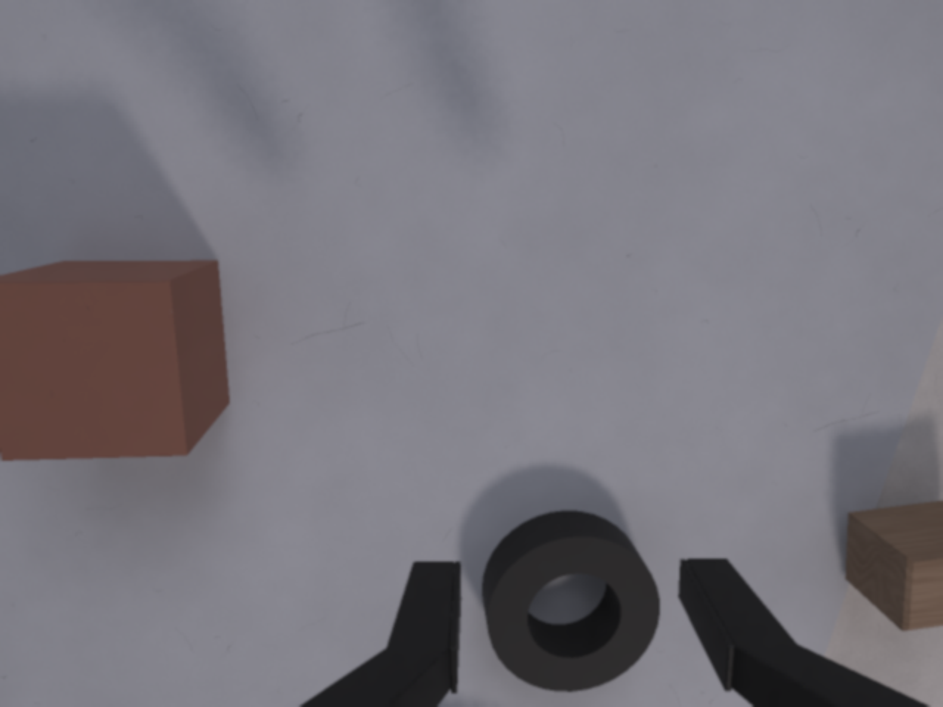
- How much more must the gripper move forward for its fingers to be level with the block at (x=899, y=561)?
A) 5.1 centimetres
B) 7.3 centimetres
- B
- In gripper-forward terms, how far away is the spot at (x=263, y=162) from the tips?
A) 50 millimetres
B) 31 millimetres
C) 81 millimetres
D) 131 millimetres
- C
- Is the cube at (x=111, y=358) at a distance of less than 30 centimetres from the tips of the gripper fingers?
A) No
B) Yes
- B
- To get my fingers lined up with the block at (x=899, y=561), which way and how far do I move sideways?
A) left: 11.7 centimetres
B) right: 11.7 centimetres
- B
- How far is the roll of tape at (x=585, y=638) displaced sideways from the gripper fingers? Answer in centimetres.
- Right: 1.8 centimetres
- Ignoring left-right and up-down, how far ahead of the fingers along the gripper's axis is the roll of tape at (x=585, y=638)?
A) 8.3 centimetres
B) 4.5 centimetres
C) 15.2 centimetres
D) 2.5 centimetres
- A
